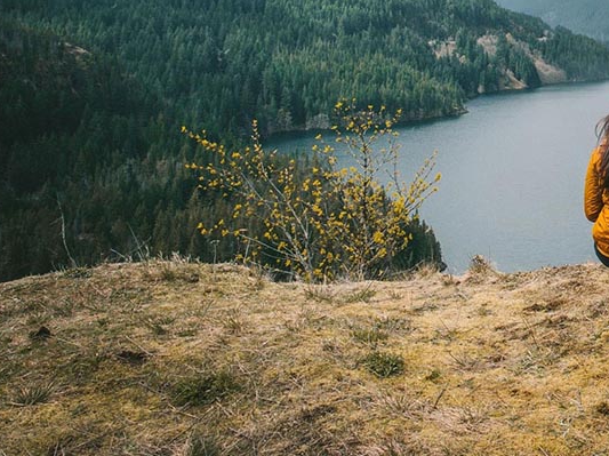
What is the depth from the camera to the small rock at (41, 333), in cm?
538.7
